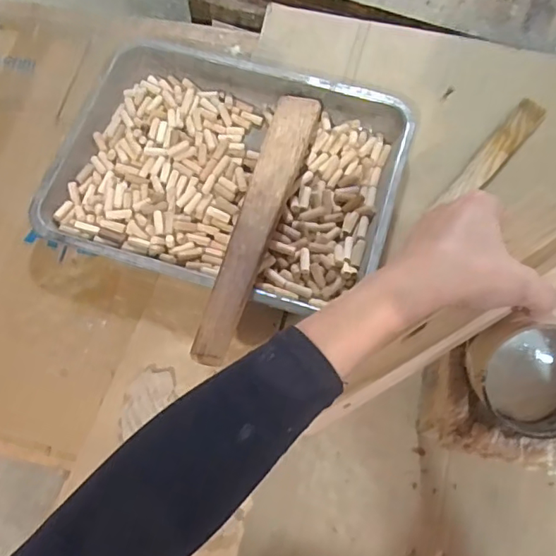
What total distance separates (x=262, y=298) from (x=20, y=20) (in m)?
0.603

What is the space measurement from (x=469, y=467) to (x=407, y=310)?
12.73 inches

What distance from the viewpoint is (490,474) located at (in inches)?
21.30

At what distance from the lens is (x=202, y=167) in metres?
0.667

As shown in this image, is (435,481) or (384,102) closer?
(435,481)

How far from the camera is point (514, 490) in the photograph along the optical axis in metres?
0.535

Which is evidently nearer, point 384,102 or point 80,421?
point 80,421

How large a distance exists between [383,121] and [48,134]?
0.448m

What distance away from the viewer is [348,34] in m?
0.767

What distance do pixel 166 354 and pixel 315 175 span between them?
283 mm

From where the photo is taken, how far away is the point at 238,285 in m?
0.537

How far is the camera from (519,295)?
1.057 ft

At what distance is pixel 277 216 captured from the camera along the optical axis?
596 millimetres

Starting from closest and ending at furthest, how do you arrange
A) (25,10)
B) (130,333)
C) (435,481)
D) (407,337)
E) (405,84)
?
(407,337) → (435,481) → (130,333) → (405,84) → (25,10)

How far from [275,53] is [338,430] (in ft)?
1.696

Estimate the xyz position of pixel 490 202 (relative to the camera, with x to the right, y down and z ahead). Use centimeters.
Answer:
(14.1, -5.0, 35.6)

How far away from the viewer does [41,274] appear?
63.9 centimetres

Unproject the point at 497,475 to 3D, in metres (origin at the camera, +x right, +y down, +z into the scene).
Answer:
(0.222, 0.200, 0.541)

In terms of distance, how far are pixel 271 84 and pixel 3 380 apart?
18.79 inches

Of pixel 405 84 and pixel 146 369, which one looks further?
pixel 405 84

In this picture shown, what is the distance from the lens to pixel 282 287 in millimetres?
594

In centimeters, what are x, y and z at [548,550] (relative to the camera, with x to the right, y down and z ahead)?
(25.9, 26.1, 51.3)

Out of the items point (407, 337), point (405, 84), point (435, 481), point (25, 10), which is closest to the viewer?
point (407, 337)
